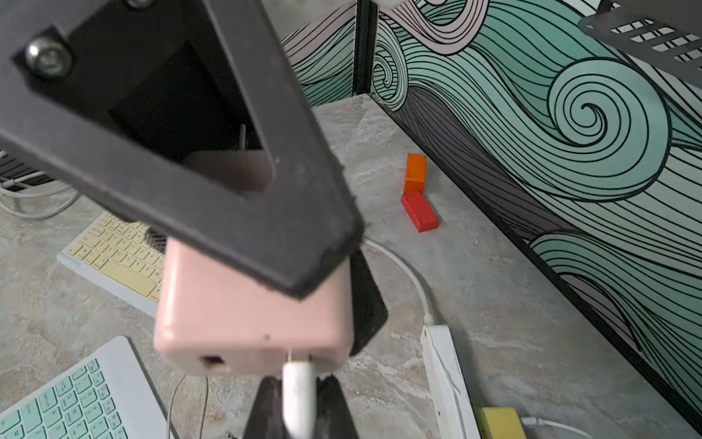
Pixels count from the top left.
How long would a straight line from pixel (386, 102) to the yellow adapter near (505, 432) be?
They're about 58.1 cm apart.
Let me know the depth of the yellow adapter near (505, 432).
The depth is 43.8 cm.
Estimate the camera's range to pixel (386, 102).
That's 84.8 cm.
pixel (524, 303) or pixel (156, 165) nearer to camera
Pixel (156, 165), I think.
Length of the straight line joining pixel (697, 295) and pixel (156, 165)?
Around 55.5 cm, point to point.
